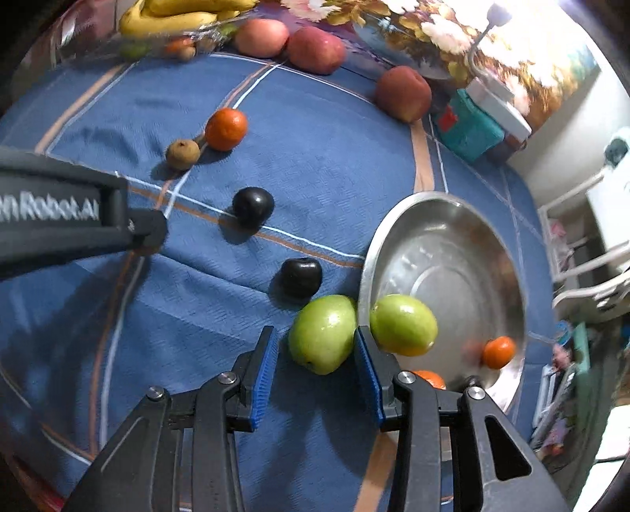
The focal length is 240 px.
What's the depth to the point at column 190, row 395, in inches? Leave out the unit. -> 2.7
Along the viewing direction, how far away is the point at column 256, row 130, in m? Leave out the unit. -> 0.182
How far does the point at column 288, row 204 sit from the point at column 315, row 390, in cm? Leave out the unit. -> 13.1
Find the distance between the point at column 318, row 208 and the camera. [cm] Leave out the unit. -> 17.8
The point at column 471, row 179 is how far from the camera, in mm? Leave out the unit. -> 275
